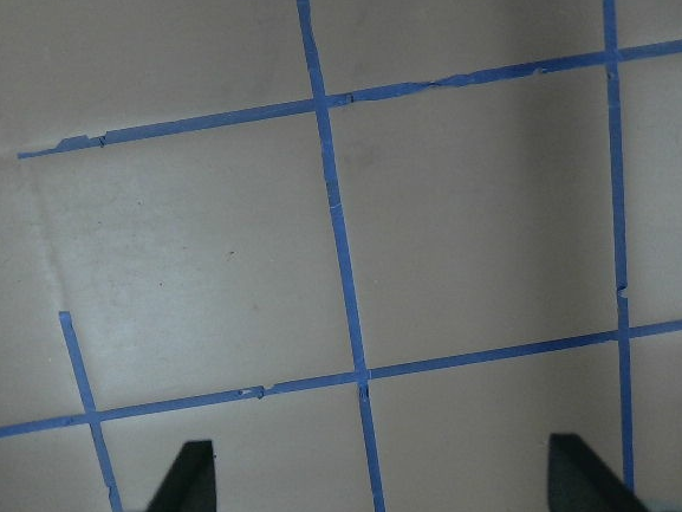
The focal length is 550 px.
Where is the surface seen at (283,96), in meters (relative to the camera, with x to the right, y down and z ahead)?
(-0.046, -0.128, 0.437)

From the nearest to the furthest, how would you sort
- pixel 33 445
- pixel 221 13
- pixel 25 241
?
1. pixel 221 13
2. pixel 25 241
3. pixel 33 445

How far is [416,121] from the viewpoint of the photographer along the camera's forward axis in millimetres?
445

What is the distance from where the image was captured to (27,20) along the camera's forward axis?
0.418m

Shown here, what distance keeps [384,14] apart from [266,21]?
93 millimetres

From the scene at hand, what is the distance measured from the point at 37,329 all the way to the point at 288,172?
0.848 feet

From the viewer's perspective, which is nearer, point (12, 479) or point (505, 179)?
point (505, 179)

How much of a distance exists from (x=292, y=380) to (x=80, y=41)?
1.077 ft

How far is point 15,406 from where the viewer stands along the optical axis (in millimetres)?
490

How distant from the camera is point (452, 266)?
1.555ft

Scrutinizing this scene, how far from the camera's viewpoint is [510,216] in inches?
18.32

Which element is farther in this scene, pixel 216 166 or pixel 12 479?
pixel 12 479

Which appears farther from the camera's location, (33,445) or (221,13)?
(33,445)

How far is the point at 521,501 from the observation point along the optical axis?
529 mm

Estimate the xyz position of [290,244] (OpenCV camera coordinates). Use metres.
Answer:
(-0.043, -0.010, 0.465)

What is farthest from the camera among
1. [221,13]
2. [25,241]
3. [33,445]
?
[33,445]

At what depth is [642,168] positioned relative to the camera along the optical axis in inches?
18.08

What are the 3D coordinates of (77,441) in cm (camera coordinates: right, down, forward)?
(-24.1, 16.9, 50.0)

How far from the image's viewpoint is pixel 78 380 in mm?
486

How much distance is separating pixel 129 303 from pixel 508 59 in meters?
0.375

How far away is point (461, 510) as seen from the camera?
529 mm

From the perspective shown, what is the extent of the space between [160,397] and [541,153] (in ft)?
1.294

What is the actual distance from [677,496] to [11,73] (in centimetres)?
70.7
